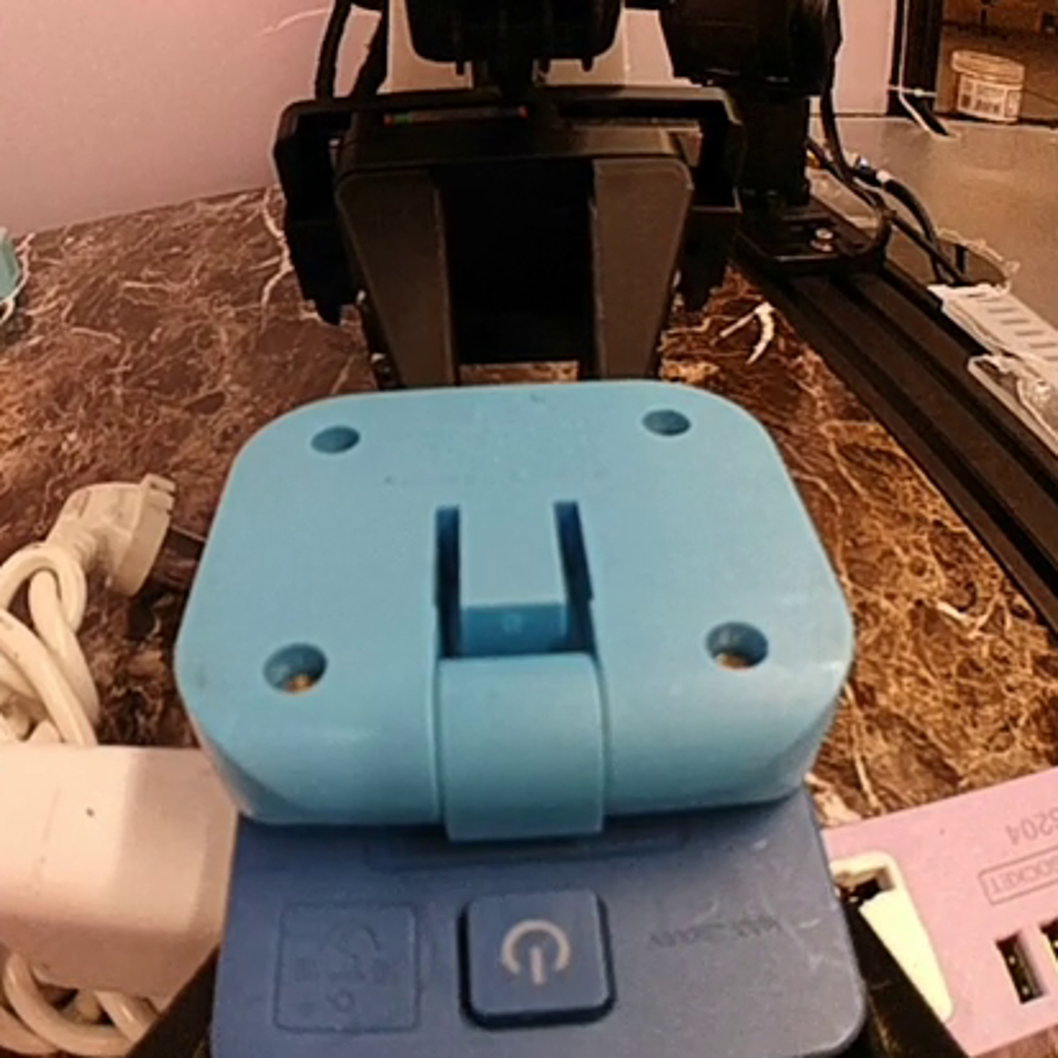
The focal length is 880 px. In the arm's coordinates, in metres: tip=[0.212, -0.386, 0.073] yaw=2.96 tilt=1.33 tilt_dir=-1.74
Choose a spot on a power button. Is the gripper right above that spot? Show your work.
Power button: pixel (534, 944)
Where the gripper would land: (496, 976)
Error right in the image ~ 0.005 m
Error up in the image ~ -0.008 m, after correcting for the viewing angle (in raw pixels, the point is above the landing spot)
Image right, in the arm's axes = (cos(yaw), sin(yaw)) = (cos(2.96), sin(2.96)) = (-0.984, 0.181)
Image up, in the arm's axes = (-sin(yaw), cos(yaw)) = (-0.181, -0.984)
Move = error right * image right + error up * image up = 0.005 * (-0.984, 0.181) + (-0.008) * (-0.181, -0.984) = (-0.003, 0.009) m
Goal = tip + move = (0.212, -0.386) + (-0.003, 0.009) = (0.209, -0.377) m
Distance to move = sqrt((-0.003)**2 + 0.009**2) = 0.009 m
Lined up (within 0.02 m)? 0.009 < 0.02, so yes
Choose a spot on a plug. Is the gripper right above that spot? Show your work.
Plug: pixel (96, 851)
Where the gripper would land: (496, 976)
Error right in the image ~ -0.049 m
Error up in the image ~ 0.010 m
Image right, in the arm's axes = (cos(yaw), sin(yaw)) = (cos(2.96), sin(2.96)) = (-0.984, 0.181)
Image up, in the arm's axes = (-sin(yaw), cos(yaw)) = (-0.181, -0.984)
Move = error right * image right + error up * image up = -0.049 * (-0.984, 0.181) + 0.010 * (-0.181, -0.984) = (0.046, -0.019) m
Goal = tip + move = (0.212, -0.386) + (0.046, -0.019) = (0.258, -0.405) m
Distance to move = sqrt(0.046**2 + (-0.019)**2) = 0.050 m
Lined up (within 0.02 m)? 0.050 >= 0.02, so no
